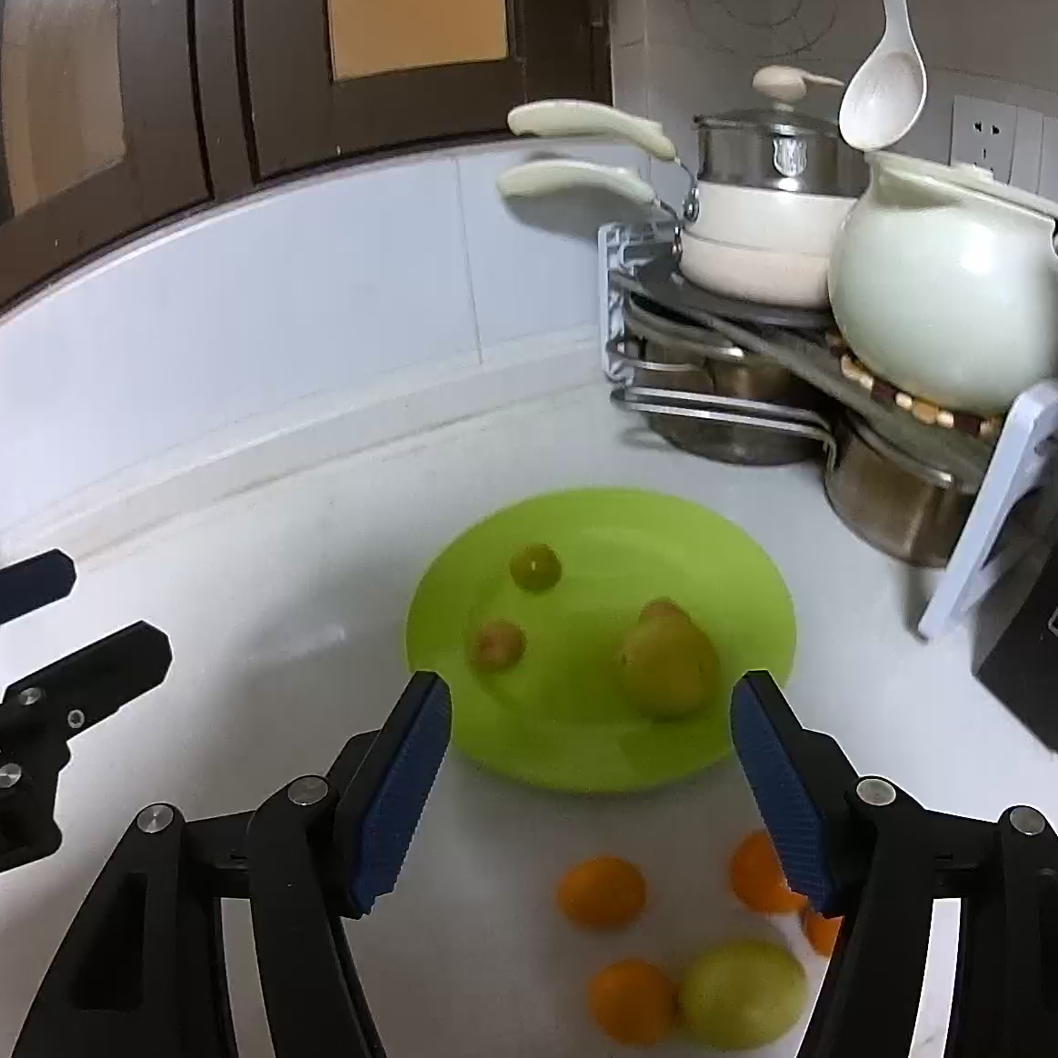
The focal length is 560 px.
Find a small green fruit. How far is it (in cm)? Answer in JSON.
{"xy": [534, 567], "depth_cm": 33.1}
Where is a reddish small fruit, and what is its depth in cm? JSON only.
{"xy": [497, 644], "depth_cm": 28.5}
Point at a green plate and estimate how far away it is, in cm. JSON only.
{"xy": [720, 541], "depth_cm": 35.2}
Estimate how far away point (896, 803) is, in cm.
6.6
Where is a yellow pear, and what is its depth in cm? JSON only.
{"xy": [667, 665], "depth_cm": 24.8}
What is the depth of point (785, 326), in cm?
34.5
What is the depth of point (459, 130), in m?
0.416
